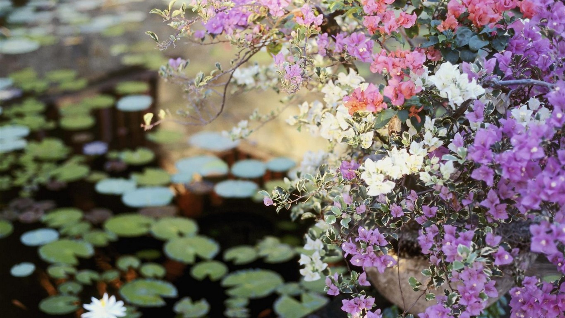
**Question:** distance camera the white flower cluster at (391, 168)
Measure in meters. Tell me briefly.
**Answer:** It's roughly 1.89 m from the lens.

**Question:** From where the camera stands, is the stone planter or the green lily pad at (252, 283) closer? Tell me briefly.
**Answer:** That's the stone planter.

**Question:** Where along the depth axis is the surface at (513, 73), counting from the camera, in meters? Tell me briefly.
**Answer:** The depth is 2.02 m.

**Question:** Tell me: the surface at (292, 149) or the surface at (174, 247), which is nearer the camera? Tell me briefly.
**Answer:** The surface at (174, 247) is nearer.

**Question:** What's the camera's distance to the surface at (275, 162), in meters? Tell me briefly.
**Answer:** Looks like 3.76 m.

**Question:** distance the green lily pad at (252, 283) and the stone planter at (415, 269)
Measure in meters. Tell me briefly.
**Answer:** roughly 0.90 m

